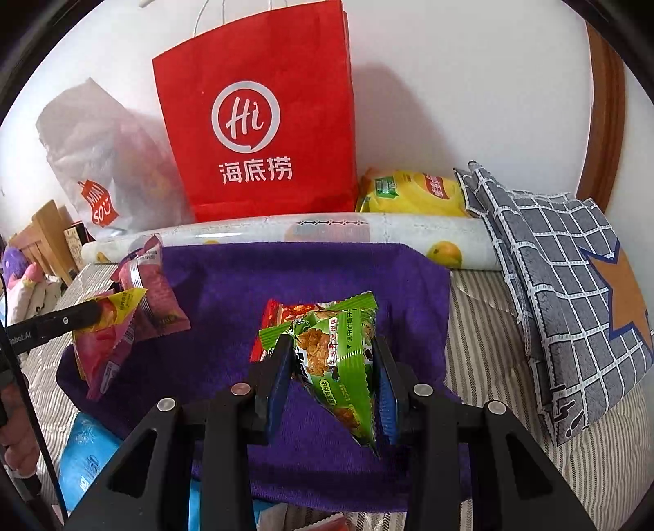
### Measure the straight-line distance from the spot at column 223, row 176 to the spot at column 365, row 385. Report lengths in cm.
~28.0 cm.

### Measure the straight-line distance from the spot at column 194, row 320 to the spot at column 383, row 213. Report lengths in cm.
~22.0 cm.

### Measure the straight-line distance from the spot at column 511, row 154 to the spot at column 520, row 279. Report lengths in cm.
~26.9 cm.

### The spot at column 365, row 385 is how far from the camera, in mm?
~94 mm.

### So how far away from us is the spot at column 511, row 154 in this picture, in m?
~0.299 m.

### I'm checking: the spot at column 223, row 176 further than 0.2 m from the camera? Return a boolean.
True

